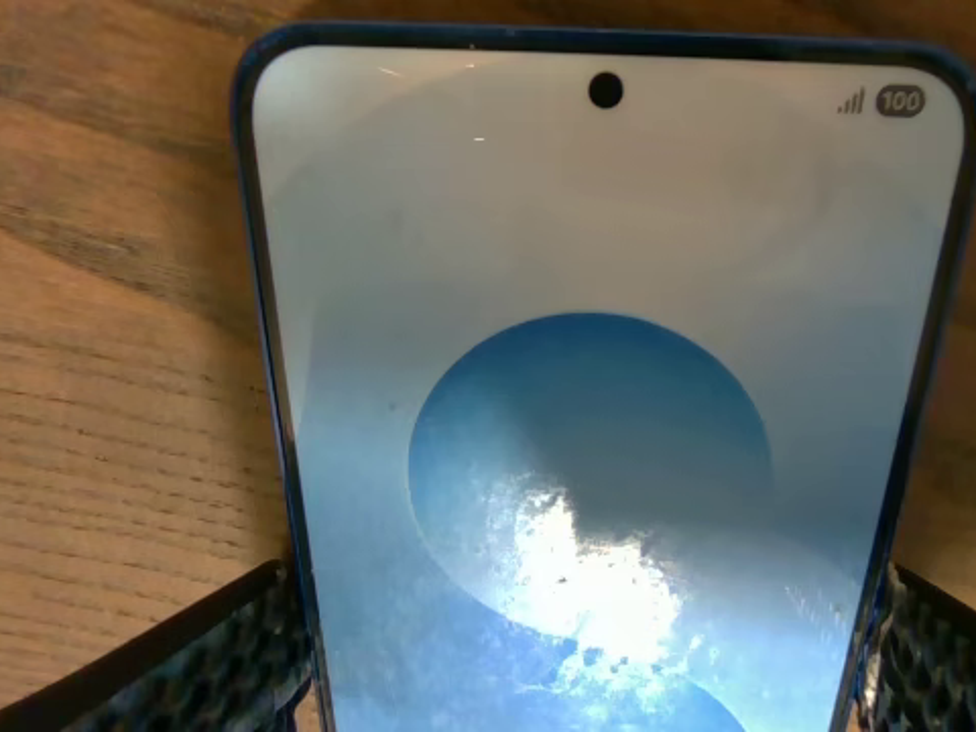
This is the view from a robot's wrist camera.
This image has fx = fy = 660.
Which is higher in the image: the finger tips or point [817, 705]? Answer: the finger tips
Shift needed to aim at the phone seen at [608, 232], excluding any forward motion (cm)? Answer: 0.3 cm to the right; 5.4 cm up
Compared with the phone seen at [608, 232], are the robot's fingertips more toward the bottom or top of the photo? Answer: bottom
